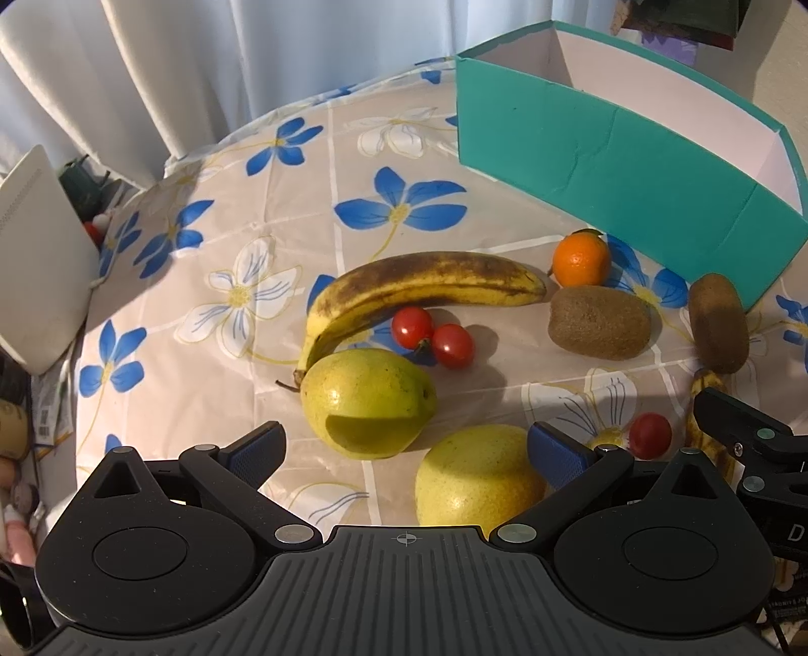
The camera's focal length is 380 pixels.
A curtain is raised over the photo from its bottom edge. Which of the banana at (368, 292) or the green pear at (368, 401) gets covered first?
the green pear
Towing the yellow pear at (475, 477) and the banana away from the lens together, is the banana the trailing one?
no
